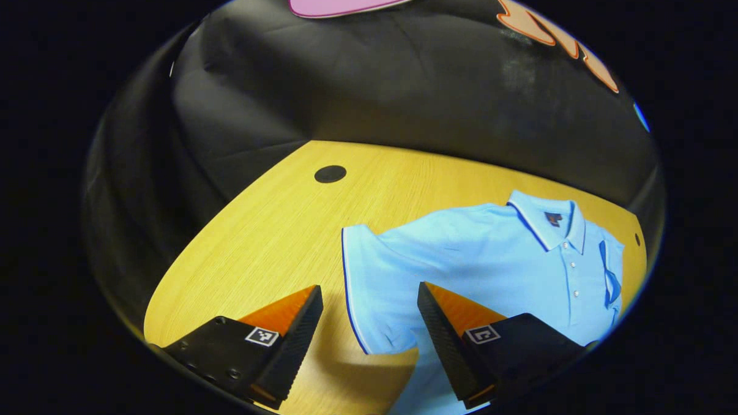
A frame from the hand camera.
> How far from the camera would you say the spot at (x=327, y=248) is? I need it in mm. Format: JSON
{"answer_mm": 186}
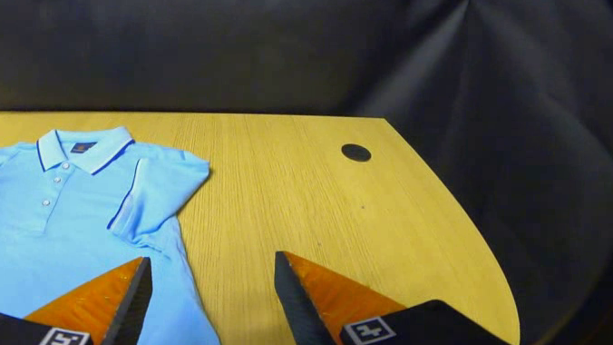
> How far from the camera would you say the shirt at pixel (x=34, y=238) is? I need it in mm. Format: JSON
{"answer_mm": 212}
